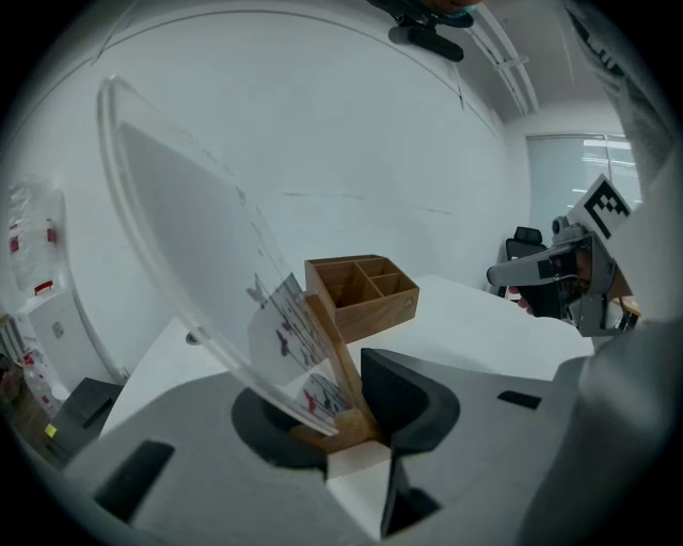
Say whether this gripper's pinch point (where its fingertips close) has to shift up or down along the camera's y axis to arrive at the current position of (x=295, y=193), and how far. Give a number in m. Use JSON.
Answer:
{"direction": "up", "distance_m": 0.330}

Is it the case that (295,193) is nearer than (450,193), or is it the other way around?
(295,193)

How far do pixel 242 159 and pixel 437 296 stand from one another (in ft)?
2.556

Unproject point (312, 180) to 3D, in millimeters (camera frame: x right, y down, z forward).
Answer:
(-111, -332, 536)

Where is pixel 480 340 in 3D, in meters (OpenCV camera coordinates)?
(0.288, 0.145, 0.261)

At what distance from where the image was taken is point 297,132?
0.465 meters

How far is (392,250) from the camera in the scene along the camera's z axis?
75.7cm

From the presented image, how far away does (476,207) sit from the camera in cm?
103.1

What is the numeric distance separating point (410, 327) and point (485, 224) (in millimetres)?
1526

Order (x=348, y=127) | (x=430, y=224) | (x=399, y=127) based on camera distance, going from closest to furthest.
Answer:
(x=348, y=127) → (x=399, y=127) → (x=430, y=224)

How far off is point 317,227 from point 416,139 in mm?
732

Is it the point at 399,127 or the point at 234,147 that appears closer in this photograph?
the point at 234,147

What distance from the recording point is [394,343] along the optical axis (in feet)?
0.890

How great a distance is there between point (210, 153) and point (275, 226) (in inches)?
13.78

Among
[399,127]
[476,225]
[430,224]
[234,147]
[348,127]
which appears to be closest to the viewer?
[234,147]

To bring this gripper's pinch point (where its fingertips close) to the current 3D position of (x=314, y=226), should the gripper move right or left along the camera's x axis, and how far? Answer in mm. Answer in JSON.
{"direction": "left", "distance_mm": 113}

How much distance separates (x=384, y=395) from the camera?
0.064m

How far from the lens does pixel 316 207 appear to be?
567mm

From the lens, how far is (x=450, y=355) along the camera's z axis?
0.773ft

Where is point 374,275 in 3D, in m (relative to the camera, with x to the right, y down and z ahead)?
(0.075, 0.009, 0.380)

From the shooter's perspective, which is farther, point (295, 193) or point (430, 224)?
point (430, 224)

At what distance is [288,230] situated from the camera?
0.548 meters

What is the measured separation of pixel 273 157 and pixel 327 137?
8.71 inches

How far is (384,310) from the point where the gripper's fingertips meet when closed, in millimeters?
185

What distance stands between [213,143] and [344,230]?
0.577 metres

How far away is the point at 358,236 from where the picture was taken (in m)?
0.663

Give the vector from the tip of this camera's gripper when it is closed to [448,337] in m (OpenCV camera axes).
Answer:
(0.208, 0.081, 0.171)
